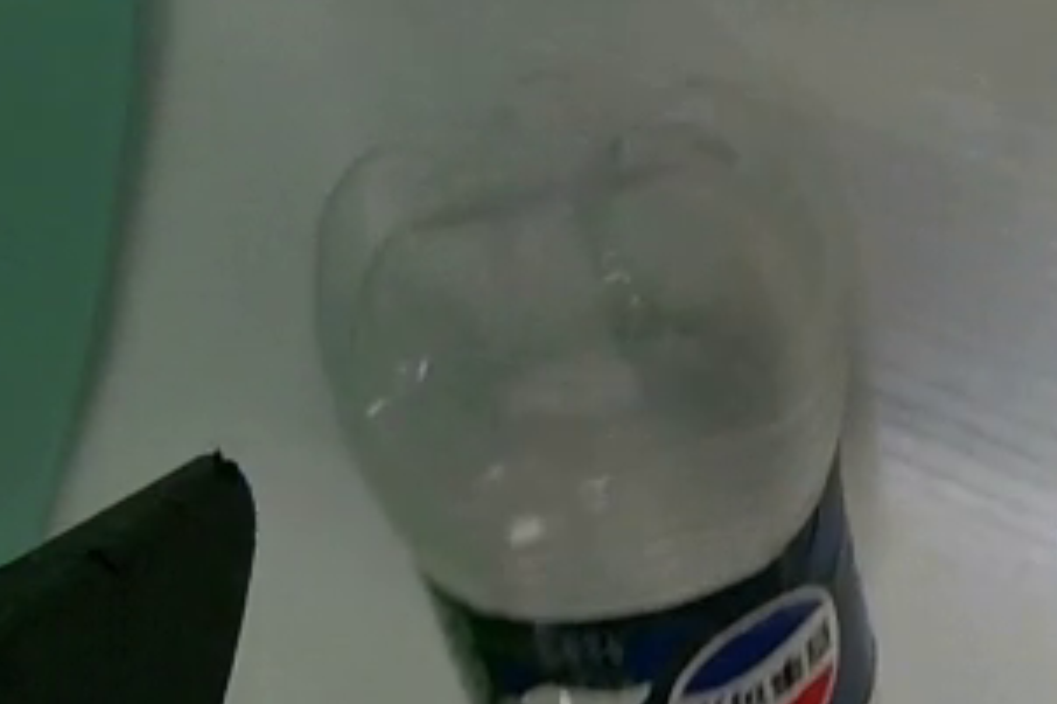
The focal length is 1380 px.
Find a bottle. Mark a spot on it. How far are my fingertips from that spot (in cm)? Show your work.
Where the fingertips would meet: pixel (657, 487), depth ≈ 14.9 cm
Bottle: pixel (582, 302), depth ≈ 14.9 cm
Forward = object depth − fingertip depth = 14.9 − 14.9 = 0.0 cm
Right of the fingertips ≈ -0.8 cm
Down from the fingertips ≈ -2.0 cm
Total distance = √(forward² + right² + down²) = √(0.0² + (-0.8)² + (-2.0)²) = 2.2 cm
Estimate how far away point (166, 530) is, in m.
0.124
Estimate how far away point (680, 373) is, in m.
0.150
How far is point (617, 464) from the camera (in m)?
0.150
